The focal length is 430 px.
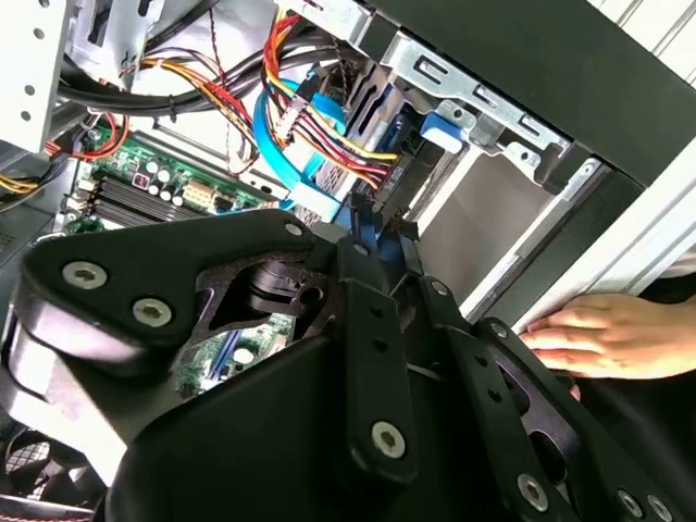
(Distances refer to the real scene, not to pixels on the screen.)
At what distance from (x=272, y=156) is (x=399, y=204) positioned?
63 mm

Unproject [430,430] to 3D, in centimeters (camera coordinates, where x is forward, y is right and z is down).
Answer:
(7.9, 1.5, 3.2)

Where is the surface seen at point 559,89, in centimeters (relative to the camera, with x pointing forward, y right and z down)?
(15.2, 7.6, -6.0)

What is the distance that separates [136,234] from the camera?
0.081m

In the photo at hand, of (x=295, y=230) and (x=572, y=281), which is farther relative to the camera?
(x=572, y=281)

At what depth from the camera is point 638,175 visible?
6.76 inches

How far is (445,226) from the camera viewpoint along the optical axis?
307 millimetres

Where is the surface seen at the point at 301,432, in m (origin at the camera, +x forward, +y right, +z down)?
(0.067, -0.007, 0.027)

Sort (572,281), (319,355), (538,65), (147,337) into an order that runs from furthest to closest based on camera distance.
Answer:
(572,281), (538,65), (319,355), (147,337)

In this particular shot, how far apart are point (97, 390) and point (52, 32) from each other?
135 mm

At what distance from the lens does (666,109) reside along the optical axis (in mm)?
158

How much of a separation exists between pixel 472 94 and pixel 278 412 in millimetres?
133

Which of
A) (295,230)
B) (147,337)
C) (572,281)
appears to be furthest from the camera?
(572,281)

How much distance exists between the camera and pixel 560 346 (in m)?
0.422

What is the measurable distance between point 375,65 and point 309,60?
4.1 centimetres

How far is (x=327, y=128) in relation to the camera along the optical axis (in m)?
0.169

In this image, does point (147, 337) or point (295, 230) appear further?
point (295, 230)

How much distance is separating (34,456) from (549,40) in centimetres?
42.6

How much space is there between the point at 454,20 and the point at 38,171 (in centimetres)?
32.0

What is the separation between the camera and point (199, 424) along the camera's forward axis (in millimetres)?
61

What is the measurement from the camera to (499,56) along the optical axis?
14.4cm

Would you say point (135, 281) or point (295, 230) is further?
point (295, 230)

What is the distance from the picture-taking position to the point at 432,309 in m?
0.115
